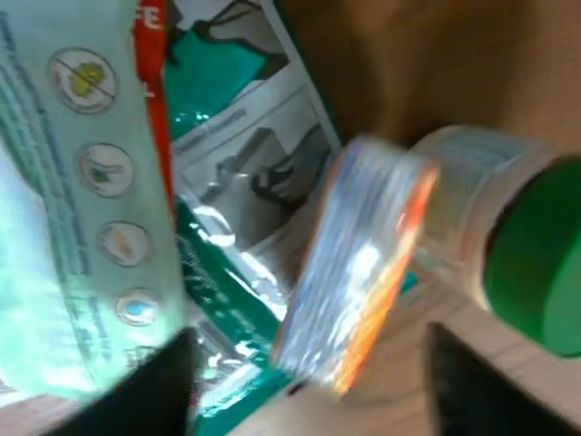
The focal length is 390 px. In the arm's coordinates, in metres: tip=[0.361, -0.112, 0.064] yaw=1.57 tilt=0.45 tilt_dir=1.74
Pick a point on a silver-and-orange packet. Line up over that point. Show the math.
Silver-and-orange packet: pixel (354, 267)
Spot straight below the gripper: (236, 257)
Offset right in the image ≈ 0.025 m
Offset up in the image ≈ 0.011 m (measured in the arm's xy plane; from this camera angle, the point appears below the landing spot)
Image right, in the arm's axes = (cos(yaw), sin(yaw)) = (cos(1.57), sin(1.57)) = (0.001, 1.000)
Image up, in the arm's axes = (-sin(yaw), cos(yaw)) = (-1.000, 0.001)
Move = offset right * image right + offset up * image up = 0.025 * (0.001, 1.000) + 0.011 * (-1.000, 0.001) = (-0.011, 0.025) m
Target = tip + move = (0.361, -0.112) + (-0.011, 0.025) = (0.350, -0.087) m
Length of the move = sqrt((-0.011)^2 + 0.025^2) = 0.027 m
Lined up before moving (within 0.02 m)? 0.027 >= 0.02, so no
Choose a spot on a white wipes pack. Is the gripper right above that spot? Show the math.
White wipes pack: pixel (33, 207)
Spot straight below the gripper: (236, 257)
Offset right in the image ≈ -0.054 m
Offset up in the image ≈ 0.036 m
Image right, in the arm's axes = (cos(yaw), sin(yaw)) = (cos(1.57), sin(1.57)) = (0.001, 1.000)
Image up, in the arm's axes = (-sin(yaw), cos(yaw)) = (-1.000, 0.001)
Move = offset right * image right + offset up * image up = -0.054 * (0.001, 1.000) + 0.036 * (-1.000, 0.001) = (-0.036, -0.054) m
Target = tip + move = (0.361, -0.112) + (-0.036, -0.054) = (0.325, -0.166) m
Length of the move = sqrt((-0.036)^2 + (-0.054)^2) = 0.065 m
Lined up (within 0.02 m)? 0.065 >= 0.02, so no
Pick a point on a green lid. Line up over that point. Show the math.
Green lid: pixel (576, 253)
Spot straight below the gripper: (236, 257)
Offset right in the image ≈ 0.081 m
Offset up in the image ≈ 0.017 m
Image right, in the arm's axes = (cos(yaw), sin(yaw)) = (cos(1.57), sin(1.57)) = (0.001, 1.000)
Image up, in the arm's axes = (-sin(yaw), cos(yaw)) = (-1.000, 0.001)
Move = offset right * image right + offset up * image up = 0.081 * (0.001, 1.000) + 0.017 * (-1.000, 0.001) = (-0.017, 0.081) m
Target = tip + move = (0.361, -0.112) + (-0.017, 0.081) = (0.344, -0.031) m
Length of the move = sqrt((-0.017)^2 + 0.081^2) = 0.083 m
Lined up before moving (within 0.02 m)? 0.083 >= 0.02, so no
